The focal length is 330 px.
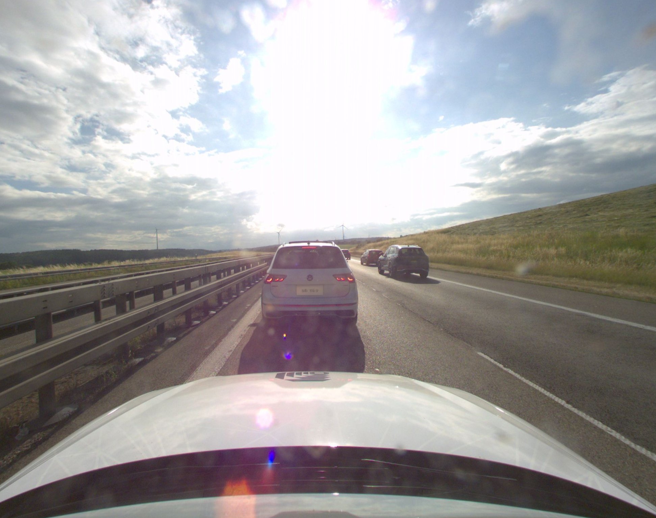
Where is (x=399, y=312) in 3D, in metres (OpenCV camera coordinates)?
(1.59, 1.19, 7.71)

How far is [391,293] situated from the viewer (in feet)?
35.9

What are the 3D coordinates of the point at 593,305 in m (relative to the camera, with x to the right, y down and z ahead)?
(6.72, 1.15, 9.14)

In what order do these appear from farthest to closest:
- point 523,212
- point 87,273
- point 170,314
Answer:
point 523,212 → point 87,273 → point 170,314

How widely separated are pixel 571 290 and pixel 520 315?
20.8 feet

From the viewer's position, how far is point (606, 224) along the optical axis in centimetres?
3794

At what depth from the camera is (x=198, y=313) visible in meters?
8.64

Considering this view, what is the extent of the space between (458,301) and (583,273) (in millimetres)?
10145

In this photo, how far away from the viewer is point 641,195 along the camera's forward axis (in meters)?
55.4

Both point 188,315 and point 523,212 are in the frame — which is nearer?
point 188,315

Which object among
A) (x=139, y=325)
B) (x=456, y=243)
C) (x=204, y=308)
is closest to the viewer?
(x=139, y=325)

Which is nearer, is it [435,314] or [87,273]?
[435,314]

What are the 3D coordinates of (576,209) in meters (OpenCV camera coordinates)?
(41.49, -8.42, 59.43)

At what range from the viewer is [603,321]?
713cm

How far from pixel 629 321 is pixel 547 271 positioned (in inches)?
468

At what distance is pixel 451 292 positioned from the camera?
11.4m

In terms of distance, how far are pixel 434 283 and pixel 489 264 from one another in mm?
11443

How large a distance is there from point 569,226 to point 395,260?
37.4 metres

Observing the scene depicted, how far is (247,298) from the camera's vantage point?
9907 millimetres

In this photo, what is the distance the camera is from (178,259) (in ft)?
135

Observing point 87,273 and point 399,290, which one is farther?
point 87,273

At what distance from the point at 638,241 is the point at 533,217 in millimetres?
46576

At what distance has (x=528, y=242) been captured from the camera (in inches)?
1290
